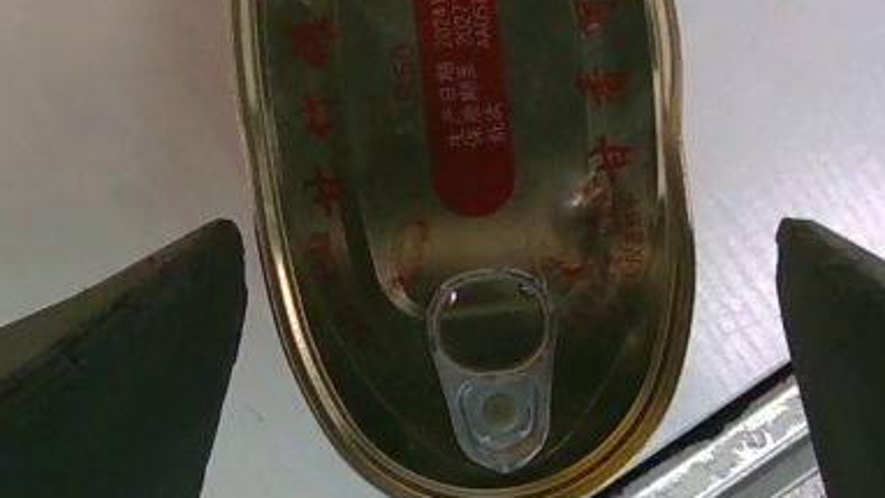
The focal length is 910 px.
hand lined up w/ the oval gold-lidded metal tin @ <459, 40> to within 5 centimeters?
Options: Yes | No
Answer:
Yes
